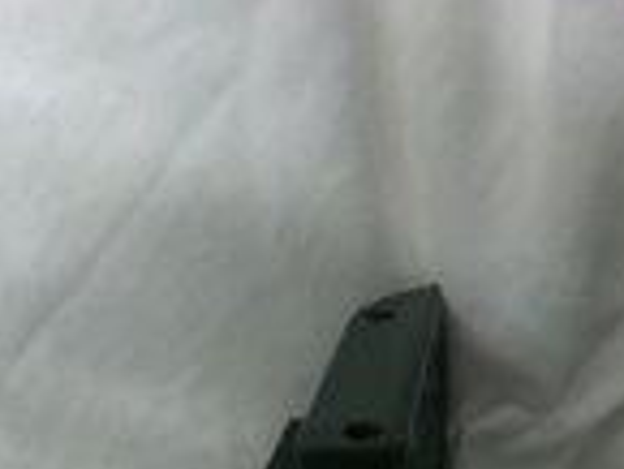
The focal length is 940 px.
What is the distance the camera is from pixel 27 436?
0.106m

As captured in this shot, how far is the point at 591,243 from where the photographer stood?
0.102 meters

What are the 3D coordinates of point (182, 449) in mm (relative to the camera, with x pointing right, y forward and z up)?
(-13, 101, -23)

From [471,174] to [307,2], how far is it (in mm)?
37

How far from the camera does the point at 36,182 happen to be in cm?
12.3

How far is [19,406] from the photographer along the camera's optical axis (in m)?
0.108

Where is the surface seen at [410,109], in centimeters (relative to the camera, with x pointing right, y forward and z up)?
(1.3, 11.7, 1.5)

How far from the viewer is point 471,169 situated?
110 millimetres

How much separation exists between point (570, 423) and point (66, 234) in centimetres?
6.3

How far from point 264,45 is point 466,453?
0.062 metres

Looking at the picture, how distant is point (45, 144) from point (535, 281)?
0.065m

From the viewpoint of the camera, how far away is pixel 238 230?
0.112 metres

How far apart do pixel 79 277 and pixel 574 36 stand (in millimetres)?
66

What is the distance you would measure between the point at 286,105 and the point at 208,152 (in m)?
0.011

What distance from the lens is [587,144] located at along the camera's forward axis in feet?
0.352

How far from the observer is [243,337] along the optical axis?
0.105 m

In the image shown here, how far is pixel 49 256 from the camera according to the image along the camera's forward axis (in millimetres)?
116

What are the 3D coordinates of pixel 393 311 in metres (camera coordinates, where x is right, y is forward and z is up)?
(0.009, 0.097, -0.008)
